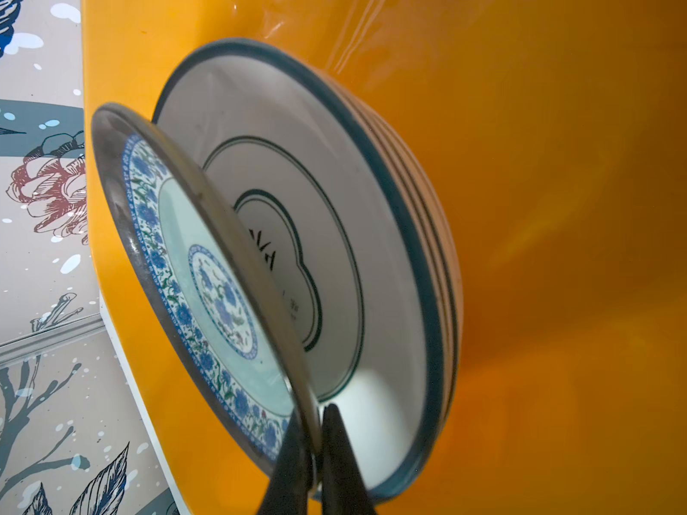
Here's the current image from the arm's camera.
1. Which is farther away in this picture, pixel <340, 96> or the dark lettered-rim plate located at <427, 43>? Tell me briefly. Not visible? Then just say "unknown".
unknown
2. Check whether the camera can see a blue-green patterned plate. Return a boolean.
True
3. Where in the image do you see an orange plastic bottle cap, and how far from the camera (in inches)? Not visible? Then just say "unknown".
unknown
